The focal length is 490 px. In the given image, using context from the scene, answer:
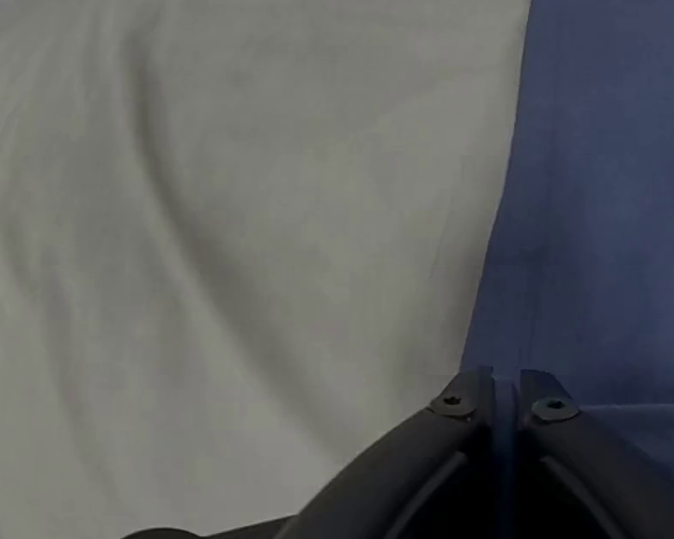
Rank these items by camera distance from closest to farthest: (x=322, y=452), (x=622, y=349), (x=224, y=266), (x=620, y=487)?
(x=620, y=487), (x=622, y=349), (x=322, y=452), (x=224, y=266)

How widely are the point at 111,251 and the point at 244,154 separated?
0.296 ft

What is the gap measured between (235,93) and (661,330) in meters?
0.26

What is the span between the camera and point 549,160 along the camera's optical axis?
0.687 ft

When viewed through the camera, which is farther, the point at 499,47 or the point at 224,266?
the point at 499,47

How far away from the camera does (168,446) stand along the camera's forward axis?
0.662 feet

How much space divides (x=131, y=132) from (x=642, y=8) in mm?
339

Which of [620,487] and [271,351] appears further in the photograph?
[271,351]

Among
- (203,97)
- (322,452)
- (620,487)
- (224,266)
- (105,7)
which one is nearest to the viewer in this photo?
(620,487)

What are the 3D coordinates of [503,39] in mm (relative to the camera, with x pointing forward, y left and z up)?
(260, -96, 139)

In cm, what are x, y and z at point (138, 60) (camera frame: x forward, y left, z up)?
(33.4, 15.7, 14.1)

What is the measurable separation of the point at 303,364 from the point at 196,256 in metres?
0.08

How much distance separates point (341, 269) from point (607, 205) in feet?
0.40

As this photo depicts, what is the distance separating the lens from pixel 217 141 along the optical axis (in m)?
0.27

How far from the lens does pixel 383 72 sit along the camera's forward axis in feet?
0.88

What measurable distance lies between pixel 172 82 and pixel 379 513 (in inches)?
12.26

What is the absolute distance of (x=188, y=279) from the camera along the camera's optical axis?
0.769 feet

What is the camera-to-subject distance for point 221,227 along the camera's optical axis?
24.4 centimetres

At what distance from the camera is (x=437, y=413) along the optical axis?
0.309ft

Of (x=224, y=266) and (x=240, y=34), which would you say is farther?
(x=240, y=34)

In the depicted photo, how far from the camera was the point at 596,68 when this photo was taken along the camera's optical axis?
0.23 meters

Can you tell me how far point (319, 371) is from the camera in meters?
0.20

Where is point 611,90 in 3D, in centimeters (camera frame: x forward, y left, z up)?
(21.6, -14.3, 9.3)
